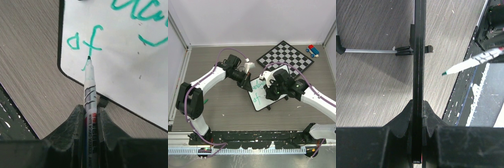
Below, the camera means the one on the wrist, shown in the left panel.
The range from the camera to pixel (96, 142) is 107 millimeters.
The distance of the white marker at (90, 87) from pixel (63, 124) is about 48 millimeters.
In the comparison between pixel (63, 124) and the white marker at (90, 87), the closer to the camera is pixel (63, 124).
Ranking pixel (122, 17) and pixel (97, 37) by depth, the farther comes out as pixel (97, 37).
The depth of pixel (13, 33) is 309 millimeters.
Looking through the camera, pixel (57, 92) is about 309 millimeters away.
